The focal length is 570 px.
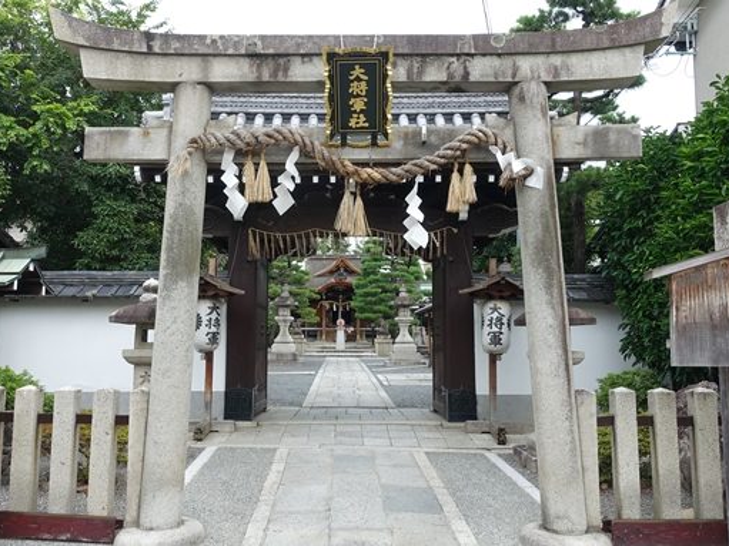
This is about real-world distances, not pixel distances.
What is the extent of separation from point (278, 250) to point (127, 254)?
9231 millimetres

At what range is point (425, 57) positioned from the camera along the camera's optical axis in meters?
4.60

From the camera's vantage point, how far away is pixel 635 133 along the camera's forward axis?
4630 mm

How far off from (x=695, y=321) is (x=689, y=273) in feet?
1.11

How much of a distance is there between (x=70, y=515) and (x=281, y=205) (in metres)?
2.82

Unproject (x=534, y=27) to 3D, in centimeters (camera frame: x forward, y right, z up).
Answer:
(1392, 406, 588)

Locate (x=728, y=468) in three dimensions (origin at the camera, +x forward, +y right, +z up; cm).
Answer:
(406, 250, -135)

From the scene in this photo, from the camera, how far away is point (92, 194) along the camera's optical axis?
17.9 metres

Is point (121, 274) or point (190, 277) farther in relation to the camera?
point (121, 274)

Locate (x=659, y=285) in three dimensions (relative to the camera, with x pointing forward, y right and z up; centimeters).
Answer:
(856, 430, -19)

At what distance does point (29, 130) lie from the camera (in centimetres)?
1688

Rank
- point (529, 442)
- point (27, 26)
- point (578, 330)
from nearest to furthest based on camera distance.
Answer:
1. point (529, 442)
2. point (578, 330)
3. point (27, 26)

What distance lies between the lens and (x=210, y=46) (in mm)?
4532

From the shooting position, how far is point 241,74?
4.56m

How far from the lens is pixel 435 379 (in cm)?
1157

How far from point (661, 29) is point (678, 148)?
397 cm

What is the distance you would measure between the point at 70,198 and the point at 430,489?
17.0m

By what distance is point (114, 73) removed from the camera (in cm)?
449

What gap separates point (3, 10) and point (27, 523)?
64.7ft

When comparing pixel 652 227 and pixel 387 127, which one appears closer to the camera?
pixel 387 127

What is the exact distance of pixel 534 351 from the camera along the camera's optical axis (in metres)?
4.39

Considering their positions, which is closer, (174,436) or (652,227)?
(174,436)

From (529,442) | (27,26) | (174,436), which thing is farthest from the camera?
(27,26)
